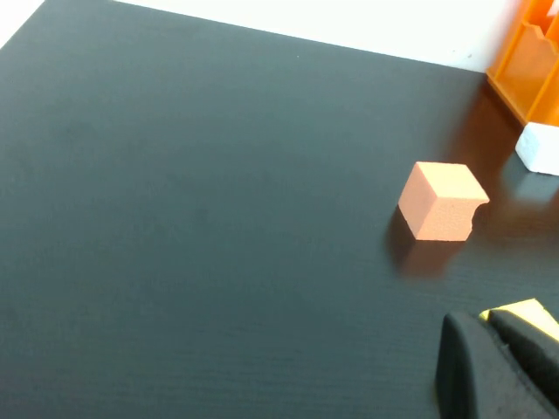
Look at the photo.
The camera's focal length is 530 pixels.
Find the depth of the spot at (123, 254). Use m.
0.286 m
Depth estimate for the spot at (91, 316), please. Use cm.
25.3 cm
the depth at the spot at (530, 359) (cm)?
9.0 cm
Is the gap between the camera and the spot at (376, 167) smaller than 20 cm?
Nope
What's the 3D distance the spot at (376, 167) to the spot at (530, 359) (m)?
0.321 m
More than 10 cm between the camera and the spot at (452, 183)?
Yep
